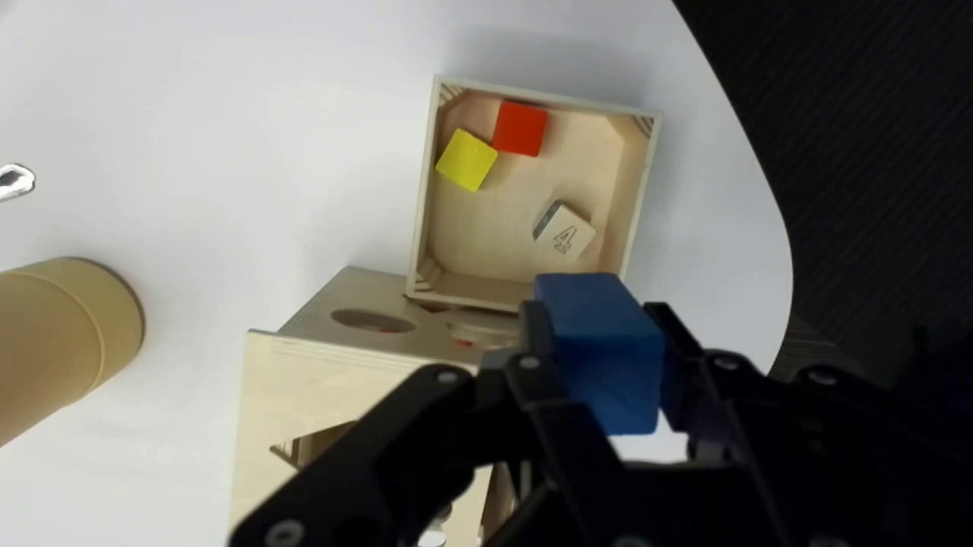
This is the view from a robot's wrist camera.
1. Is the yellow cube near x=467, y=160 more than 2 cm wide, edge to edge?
yes
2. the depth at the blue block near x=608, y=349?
~14.3 cm
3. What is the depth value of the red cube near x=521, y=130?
~34.8 cm
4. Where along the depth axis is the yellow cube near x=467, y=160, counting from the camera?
~35.0 cm
